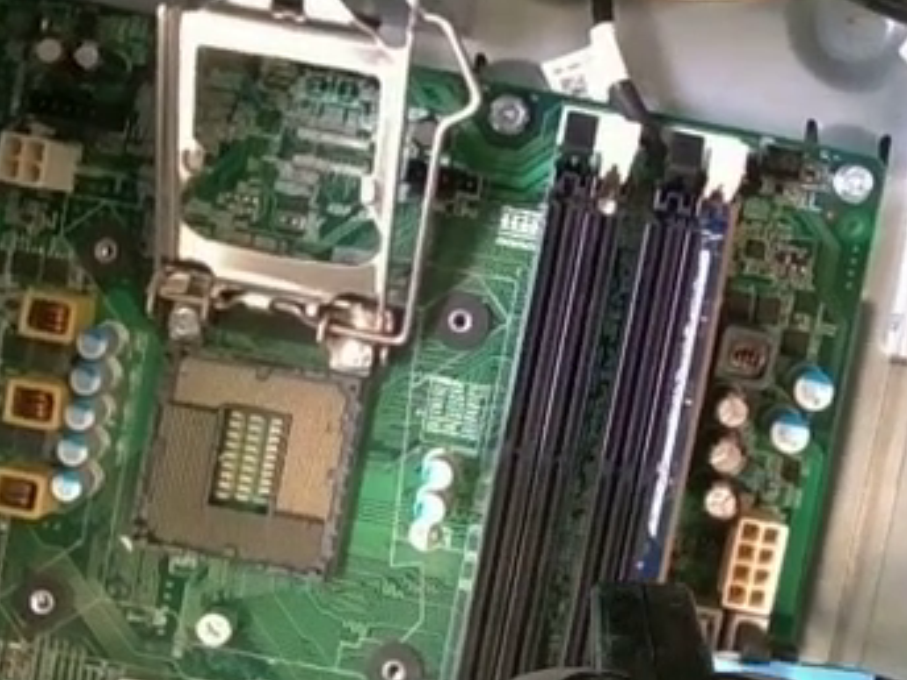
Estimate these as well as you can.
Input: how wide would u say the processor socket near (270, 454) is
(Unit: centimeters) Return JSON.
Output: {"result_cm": 4.0}
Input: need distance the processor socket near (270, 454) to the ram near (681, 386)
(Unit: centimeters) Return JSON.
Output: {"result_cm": 8.8}
